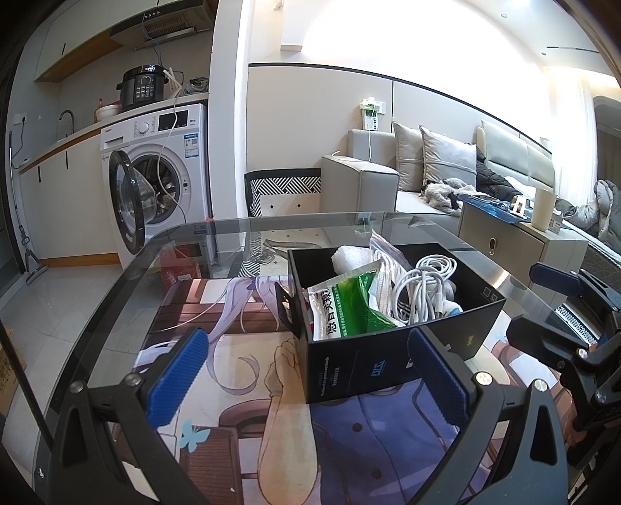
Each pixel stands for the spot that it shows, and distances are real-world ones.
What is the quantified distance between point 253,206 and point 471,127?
201.6 cm

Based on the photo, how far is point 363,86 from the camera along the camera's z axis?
1.347m

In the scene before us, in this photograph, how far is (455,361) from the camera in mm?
72

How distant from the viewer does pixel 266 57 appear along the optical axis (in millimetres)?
1200

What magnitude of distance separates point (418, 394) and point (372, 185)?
0.872m

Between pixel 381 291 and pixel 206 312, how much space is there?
0.192 meters

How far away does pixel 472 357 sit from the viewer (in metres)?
0.187

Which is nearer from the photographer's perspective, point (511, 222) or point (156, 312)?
point (156, 312)

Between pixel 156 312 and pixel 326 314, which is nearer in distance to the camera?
pixel 326 314

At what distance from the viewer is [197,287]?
29.3cm

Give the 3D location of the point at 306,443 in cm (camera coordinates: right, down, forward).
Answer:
(-0.2, 12.9, 13.0)

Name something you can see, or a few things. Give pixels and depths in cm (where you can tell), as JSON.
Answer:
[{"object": "glass table", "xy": [117, 280]}, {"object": "printed mat", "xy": [241, 369], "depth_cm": 18.7}, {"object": "washing machine", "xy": [159, 175], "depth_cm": 94.1}, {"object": "sofa", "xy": [388, 179], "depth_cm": 90.3}, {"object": "black box", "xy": [392, 350], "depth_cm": 14.2}, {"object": "green-and-white packet", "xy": [346, 307], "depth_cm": 17.8}]

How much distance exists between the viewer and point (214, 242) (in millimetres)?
432

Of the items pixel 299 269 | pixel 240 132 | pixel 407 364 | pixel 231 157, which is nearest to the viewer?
pixel 407 364

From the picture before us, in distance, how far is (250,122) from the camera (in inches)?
54.37

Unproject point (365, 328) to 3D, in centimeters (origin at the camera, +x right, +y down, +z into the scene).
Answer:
(3.8, 4.7, 15.5)

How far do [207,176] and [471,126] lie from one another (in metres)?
2.154

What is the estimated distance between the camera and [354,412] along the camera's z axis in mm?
153
